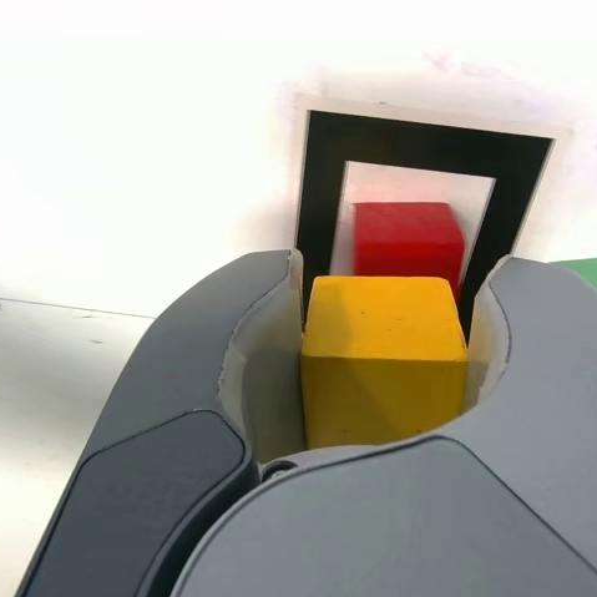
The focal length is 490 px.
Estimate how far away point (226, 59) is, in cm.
18.3
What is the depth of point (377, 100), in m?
0.19
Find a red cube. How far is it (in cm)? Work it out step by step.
Location: (403, 239)
Edge pixels: (355, 248), (463, 251)
Size in pixels = sqrt((463 - 355)**2 + (251 - 248)**2) = 108 px
True size ~ 3.9 cm
Depth = focal length * true size / size in pixels = 490 * 3.9 / 108 = 17.7 cm
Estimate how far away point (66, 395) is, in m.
0.29
